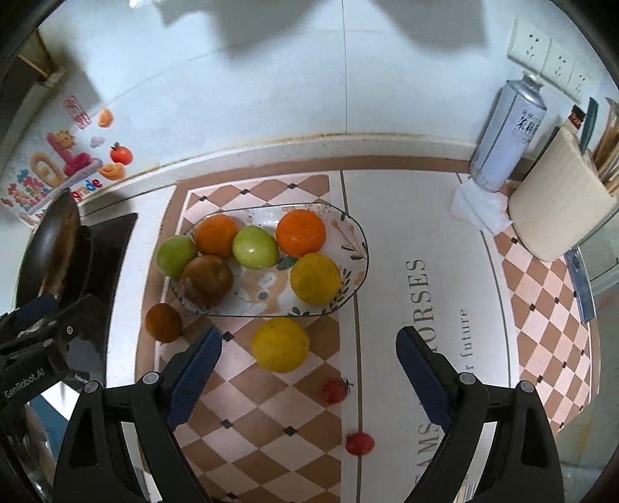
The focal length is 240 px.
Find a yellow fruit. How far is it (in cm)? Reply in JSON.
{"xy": [279, 344], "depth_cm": 22.5}
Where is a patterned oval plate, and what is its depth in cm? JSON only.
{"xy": [354, 236], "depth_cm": 30.6}
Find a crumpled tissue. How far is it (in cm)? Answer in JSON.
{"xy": [480, 207], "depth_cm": 31.7}
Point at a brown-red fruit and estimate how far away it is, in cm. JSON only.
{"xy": [206, 279], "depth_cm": 25.8}
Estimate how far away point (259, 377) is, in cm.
26.6
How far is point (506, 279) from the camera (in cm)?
27.6
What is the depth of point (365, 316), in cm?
28.5
